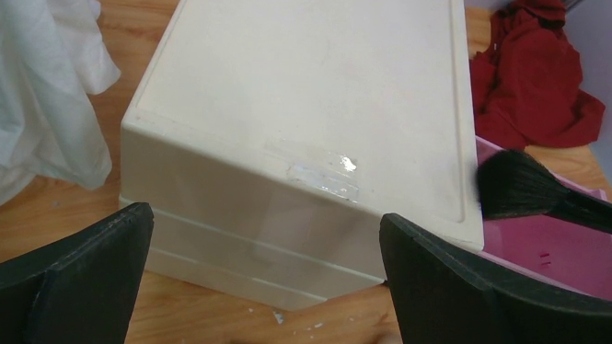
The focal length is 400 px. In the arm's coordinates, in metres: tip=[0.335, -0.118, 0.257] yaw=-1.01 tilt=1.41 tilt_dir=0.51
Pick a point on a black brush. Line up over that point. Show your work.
Black brush: pixel (524, 191)
Where the gripper would land: (181, 319)
Error right in the picture ≈ 0.126 m
Error up in the picture ≈ 0.028 m
Picture right, in the arm's axes = (cos(yaw), sin(yaw)) = (cos(-1.01), sin(-1.01)) = (0.532, -0.847)
Picture up, in the arm's axes = (-sin(yaw), cos(yaw)) = (0.847, 0.532)
Move = error right × picture right + error up × picture up = 0.126 × (0.532, -0.847) + 0.028 × (0.847, 0.532) = (0.091, -0.092) m
Goal = tip + move = (0.335, -0.118) + (0.091, -0.092) = (0.426, -0.210) m
Length of the move = √(0.091² + (-0.092)²) = 0.129 m
Lined up to begin with (within 0.02 m)? 0.129 ≥ 0.02, so no
